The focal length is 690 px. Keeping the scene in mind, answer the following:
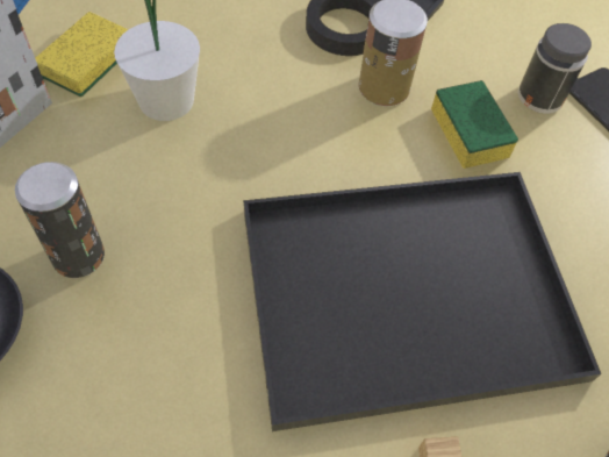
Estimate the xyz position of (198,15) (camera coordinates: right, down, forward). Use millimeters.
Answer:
(-144, -288, 928)

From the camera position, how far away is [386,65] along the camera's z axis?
0.794 meters

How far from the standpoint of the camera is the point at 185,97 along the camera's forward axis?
80.2 cm

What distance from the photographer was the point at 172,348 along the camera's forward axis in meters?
0.680

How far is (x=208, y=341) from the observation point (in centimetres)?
68.5

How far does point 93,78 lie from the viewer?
844 millimetres

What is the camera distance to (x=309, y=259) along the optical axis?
73.5 cm

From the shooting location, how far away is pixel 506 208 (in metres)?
0.781

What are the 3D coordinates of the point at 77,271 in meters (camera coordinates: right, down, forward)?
(-0.227, 0.043, 0.699)

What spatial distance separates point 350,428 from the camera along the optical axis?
25.45 inches

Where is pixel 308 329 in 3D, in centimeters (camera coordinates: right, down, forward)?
(0.4, 10.1, 69.3)

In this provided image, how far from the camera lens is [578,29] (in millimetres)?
797
